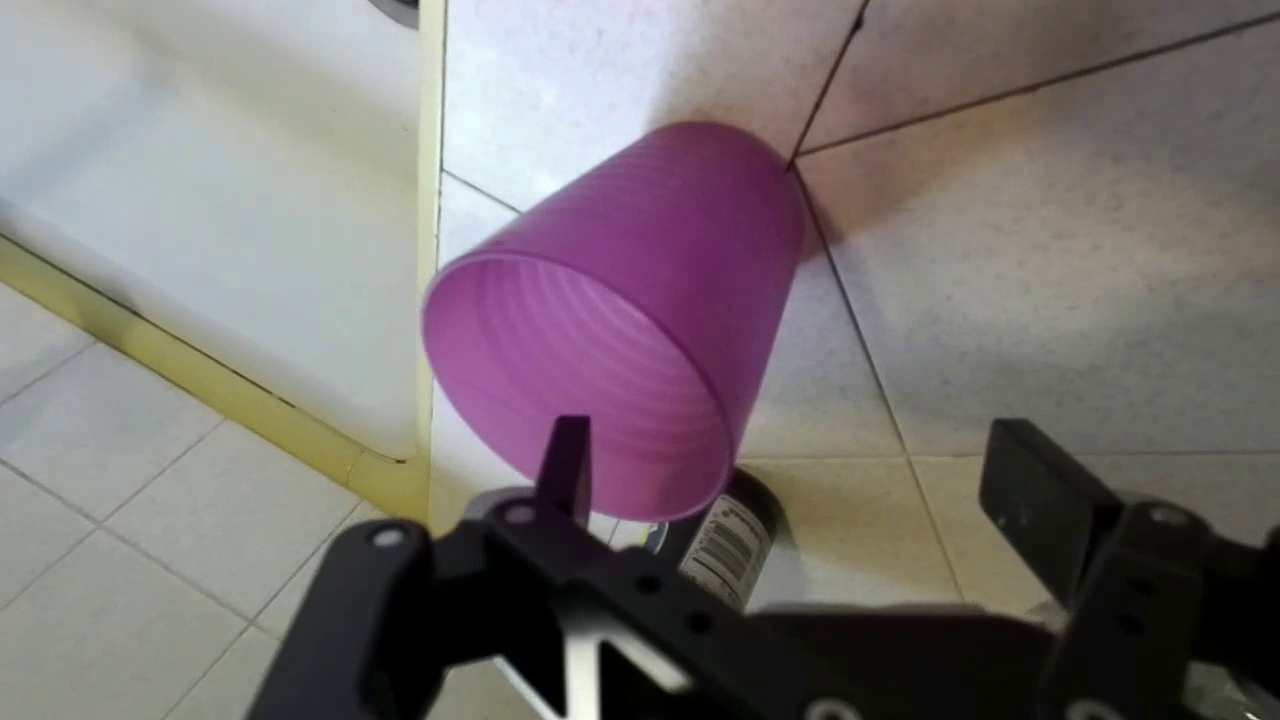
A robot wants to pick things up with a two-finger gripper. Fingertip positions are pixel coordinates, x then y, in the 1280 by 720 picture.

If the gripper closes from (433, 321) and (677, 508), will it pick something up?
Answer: No

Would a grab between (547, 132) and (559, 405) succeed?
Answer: Yes

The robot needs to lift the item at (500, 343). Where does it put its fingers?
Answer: [[479, 201], [779, 435]]

